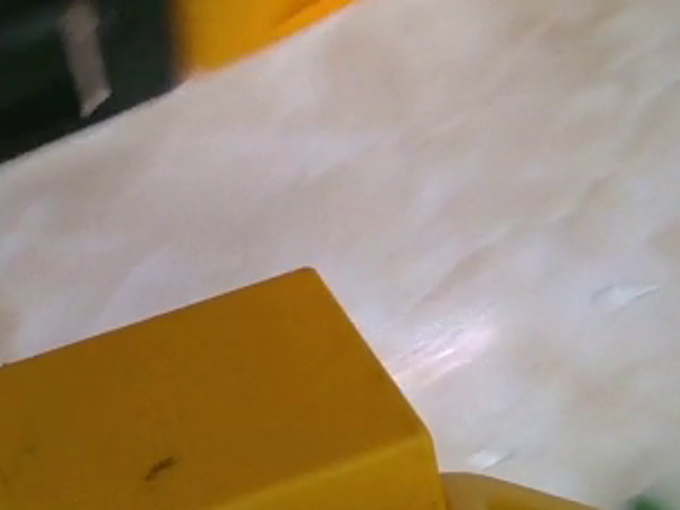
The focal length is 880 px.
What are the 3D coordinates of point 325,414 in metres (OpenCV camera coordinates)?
(-0.001, 0.014, 0.079)

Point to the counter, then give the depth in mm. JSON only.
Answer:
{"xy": [580, 157], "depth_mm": 218}

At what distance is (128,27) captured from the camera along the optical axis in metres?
0.121

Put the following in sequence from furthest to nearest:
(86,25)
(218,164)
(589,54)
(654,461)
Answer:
1. (654,461)
2. (589,54)
3. (218,164)
4. (86,25)

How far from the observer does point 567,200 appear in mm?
218

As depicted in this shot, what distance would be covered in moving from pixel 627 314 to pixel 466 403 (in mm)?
48

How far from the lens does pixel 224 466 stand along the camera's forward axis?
7.5 cm

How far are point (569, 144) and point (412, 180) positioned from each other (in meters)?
0.042

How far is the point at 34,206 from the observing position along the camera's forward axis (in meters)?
0.167

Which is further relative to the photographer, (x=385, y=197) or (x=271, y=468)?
(x=385, y=197)

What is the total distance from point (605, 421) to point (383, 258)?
0.078m

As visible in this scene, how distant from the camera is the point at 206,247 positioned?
18.4 centimetres

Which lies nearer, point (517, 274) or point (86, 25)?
point (86, 25)

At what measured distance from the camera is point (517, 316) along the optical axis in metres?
0.220

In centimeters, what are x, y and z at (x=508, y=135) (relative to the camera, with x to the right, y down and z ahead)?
(3.8, -2.8, 20.8)

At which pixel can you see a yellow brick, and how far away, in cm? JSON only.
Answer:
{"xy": [200, 479], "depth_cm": 7.4}

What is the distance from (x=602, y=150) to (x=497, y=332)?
0.050 metres

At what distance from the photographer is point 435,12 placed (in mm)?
194

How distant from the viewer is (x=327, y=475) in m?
0.074
